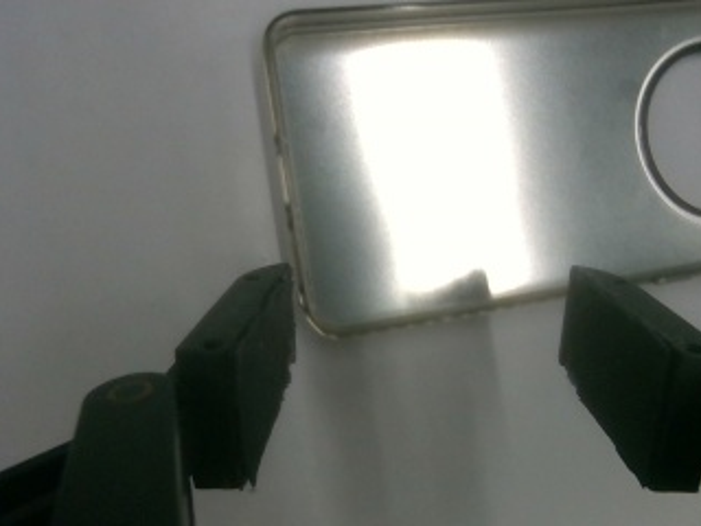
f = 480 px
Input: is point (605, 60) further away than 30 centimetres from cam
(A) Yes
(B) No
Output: B
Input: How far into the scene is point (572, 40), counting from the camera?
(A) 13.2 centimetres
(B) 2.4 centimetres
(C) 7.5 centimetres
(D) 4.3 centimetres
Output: A
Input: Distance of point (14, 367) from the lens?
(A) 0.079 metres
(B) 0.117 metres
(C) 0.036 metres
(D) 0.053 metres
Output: B
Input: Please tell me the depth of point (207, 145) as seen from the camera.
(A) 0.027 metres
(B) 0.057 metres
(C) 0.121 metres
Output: C
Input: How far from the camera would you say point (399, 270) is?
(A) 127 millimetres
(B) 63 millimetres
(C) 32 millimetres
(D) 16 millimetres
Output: A
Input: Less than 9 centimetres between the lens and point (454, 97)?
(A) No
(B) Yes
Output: A
